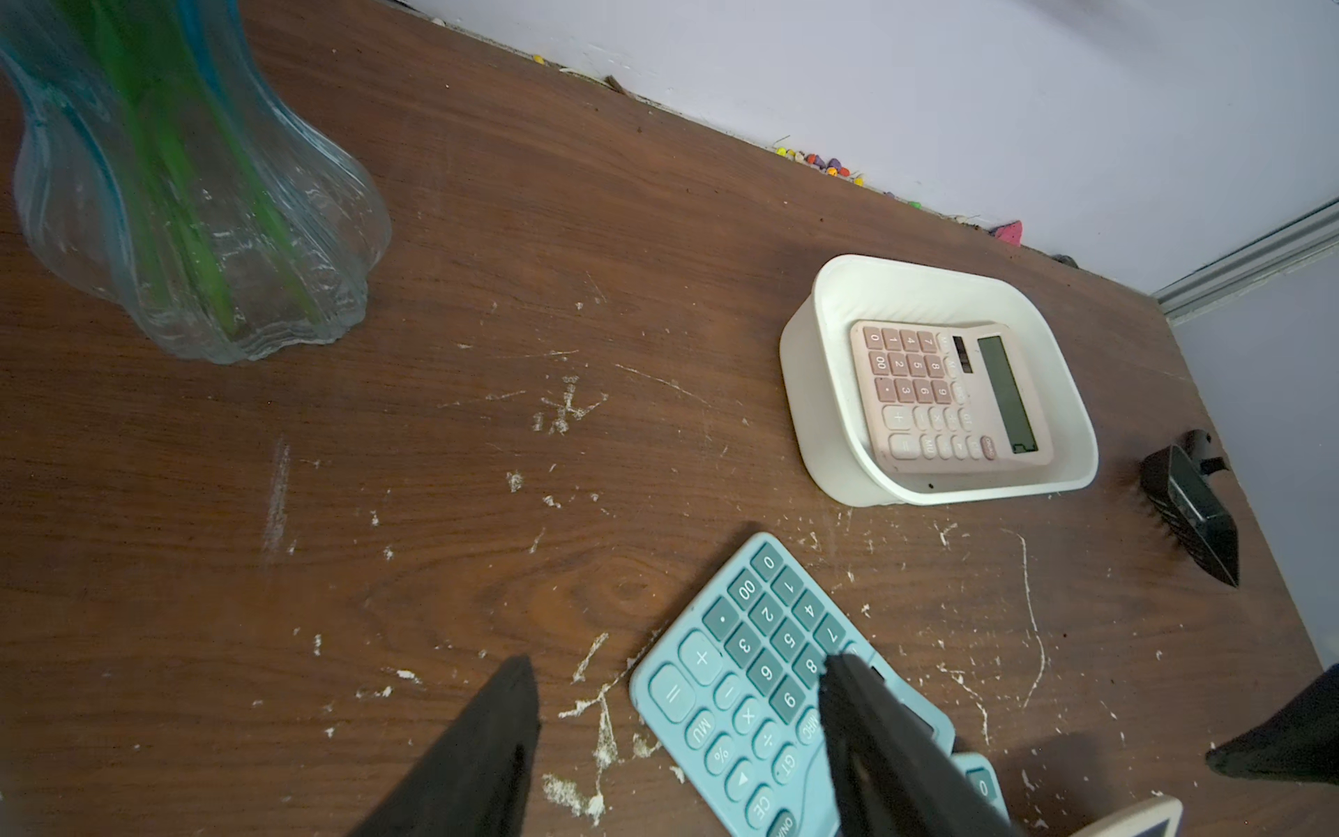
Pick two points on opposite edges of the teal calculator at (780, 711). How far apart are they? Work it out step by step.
True size ≈ 11.8 cm
Edge pixels: (698, 791), (860, 635)
Size in pixels = √((860 - 698)² + (791 - 635)²) = 225 px
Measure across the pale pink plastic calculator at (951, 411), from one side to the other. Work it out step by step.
True size ≈ 11.6 cm
Edge pixels: (949, 327), (954, 473)
Size in pixels = √((954 - 949)² + (473 - 327)²) = 146 px
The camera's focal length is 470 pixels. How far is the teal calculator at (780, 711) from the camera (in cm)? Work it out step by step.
Distance from the camera = focal length × true size / size in pixels = 470 × 11.8 / 225 = 24.6 cm
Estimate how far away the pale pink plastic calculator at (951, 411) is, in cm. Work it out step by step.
Distance from the camera = focal length × true size / size in pixels = 470 × 11.6 / 146 = 37.3 cm
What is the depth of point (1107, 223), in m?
0.569
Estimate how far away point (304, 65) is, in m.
0.298
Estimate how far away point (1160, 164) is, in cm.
50.0
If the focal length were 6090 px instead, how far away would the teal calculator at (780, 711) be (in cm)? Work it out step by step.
Distance from the camera = focal length × true size / size in pixels = 6090 × 11.8 / 225 = 319.4 cm
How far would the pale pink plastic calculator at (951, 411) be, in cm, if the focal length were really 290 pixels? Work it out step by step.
Distance from the camera = focal length × true size / size in pixels = 290 × 11.6 / 146 = 23.0 cm
